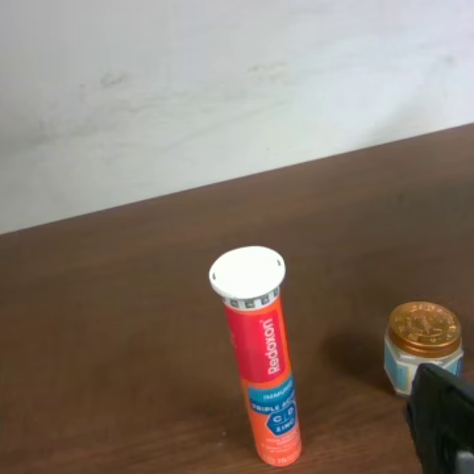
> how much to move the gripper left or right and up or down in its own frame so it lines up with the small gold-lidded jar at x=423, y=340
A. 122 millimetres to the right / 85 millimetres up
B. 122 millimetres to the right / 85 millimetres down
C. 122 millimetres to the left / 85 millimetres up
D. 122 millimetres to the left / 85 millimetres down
B
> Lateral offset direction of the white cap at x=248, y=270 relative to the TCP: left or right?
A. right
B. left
A
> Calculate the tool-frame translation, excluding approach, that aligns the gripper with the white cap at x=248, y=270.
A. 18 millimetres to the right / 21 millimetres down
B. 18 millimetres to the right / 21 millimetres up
A
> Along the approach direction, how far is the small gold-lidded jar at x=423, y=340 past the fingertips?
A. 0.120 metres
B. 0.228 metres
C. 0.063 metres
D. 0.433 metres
A
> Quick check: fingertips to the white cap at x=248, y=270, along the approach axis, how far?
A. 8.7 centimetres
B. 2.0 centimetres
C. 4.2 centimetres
A
